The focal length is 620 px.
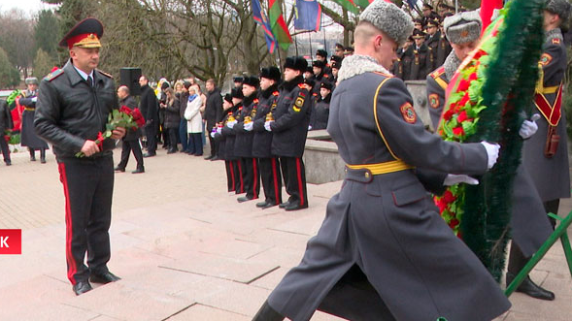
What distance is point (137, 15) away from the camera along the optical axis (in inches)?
834

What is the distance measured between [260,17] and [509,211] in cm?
1300

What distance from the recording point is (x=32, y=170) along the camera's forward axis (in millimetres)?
15294

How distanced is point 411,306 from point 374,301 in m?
0.28

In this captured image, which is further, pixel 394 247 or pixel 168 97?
pixel 168 97

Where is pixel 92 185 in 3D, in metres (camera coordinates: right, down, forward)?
(-1.51, 0.20, 4.95)

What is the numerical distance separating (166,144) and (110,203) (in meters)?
13.2

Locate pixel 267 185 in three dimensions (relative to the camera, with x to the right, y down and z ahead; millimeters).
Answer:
(-251, 347, 8559)

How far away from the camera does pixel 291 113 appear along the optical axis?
7.93 metres

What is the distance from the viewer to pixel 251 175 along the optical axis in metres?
9.27

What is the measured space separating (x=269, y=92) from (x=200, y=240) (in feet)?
10.0

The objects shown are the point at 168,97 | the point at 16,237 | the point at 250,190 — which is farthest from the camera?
the point at 168,97

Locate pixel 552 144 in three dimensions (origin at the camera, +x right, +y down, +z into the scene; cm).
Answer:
(191, -11, 440)

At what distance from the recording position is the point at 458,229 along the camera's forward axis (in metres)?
2.95

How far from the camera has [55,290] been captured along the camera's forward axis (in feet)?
16.9

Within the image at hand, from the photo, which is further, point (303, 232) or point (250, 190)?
point (250, 190)

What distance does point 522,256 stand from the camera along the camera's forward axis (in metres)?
4.12

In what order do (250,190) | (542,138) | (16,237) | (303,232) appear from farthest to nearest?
(250,190) → (16,237) → (303,232) → (542,138)

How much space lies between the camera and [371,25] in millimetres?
2760

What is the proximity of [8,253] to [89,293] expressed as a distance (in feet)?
9.82

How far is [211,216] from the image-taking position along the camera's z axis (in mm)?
7905

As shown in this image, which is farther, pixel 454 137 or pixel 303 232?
pixel 303 232

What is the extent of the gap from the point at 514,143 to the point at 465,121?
1.05 feet
